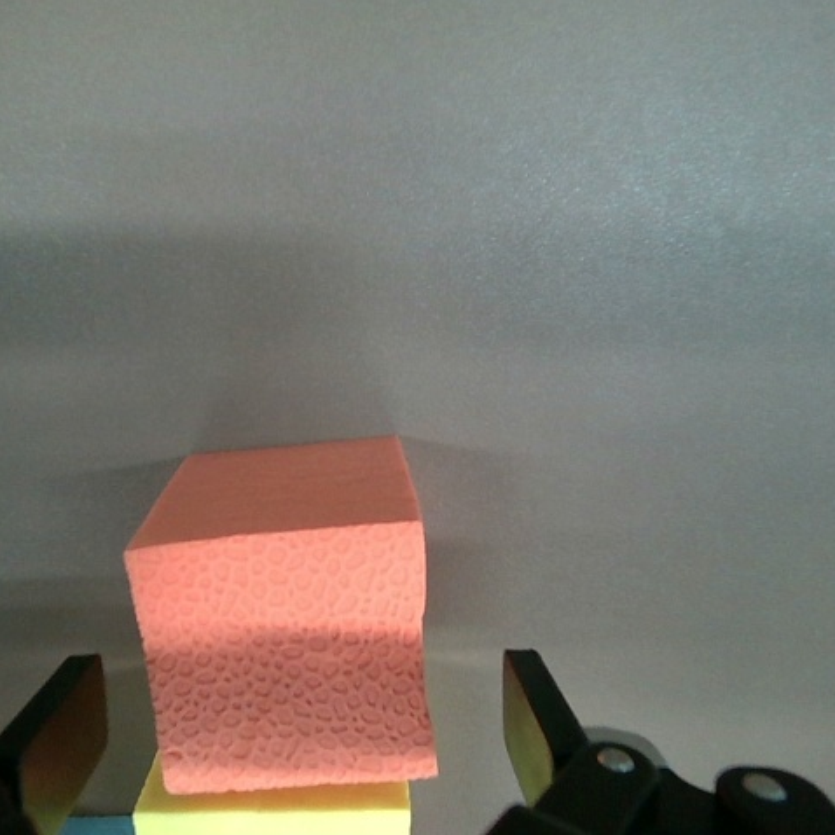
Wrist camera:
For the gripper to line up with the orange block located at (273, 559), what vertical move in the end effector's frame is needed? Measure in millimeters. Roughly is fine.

up by 36

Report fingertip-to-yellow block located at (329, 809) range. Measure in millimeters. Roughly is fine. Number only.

32

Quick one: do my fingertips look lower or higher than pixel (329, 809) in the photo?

higher

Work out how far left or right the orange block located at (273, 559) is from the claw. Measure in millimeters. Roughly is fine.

left by 4

